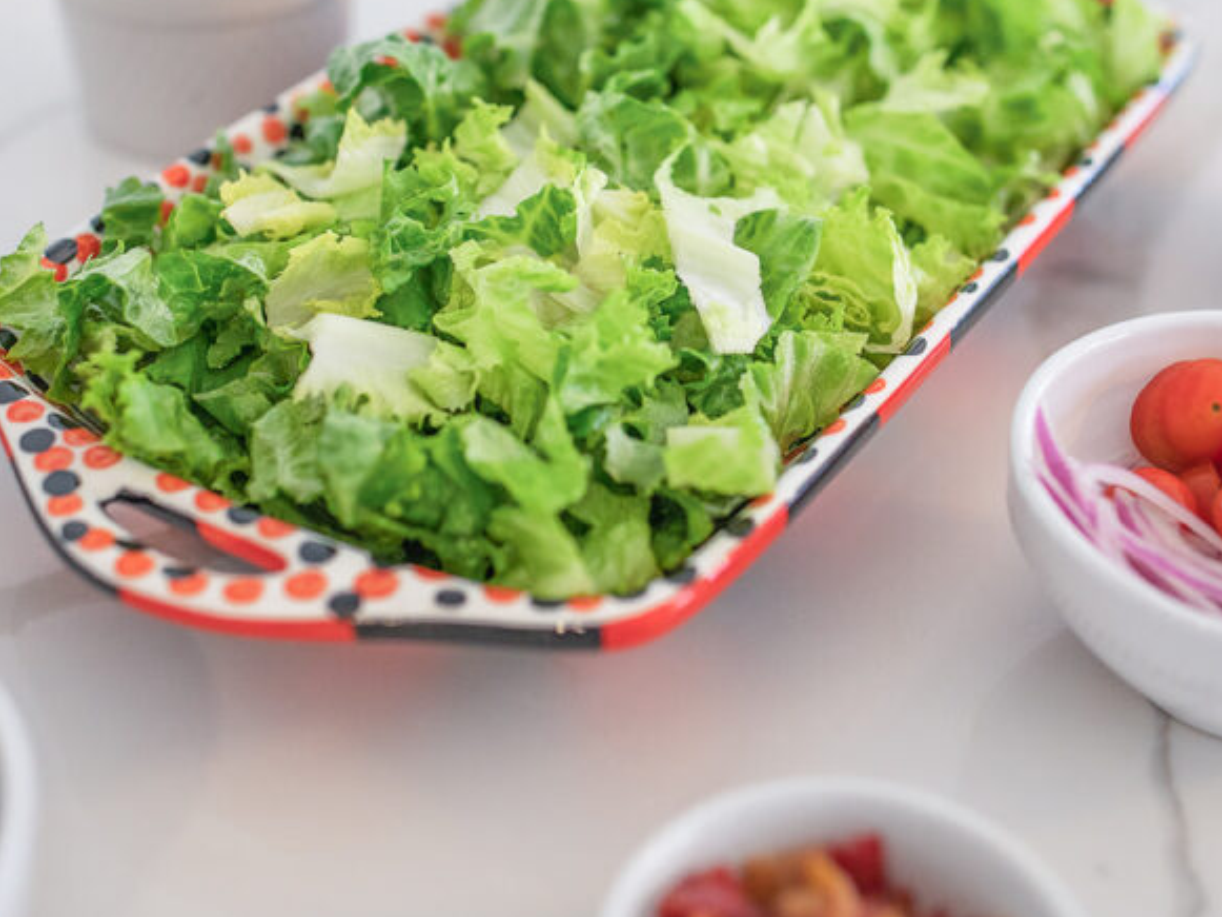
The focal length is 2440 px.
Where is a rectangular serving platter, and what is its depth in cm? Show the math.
Position in the image: (417, 602)
Endpoints: (55, 541), (1193, 68)
Span in the image = sqrt((1193 - 55)^2 + (541 - 68)^2) = 1232 px
True span ≈ 30.6 cm
Distance from the camera = focal length * true span / span in the image = 2440 * 30.6 / 1232 = 60.6 cm
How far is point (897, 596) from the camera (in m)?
0.68
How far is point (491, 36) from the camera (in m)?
0.78
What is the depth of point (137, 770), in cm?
61.5
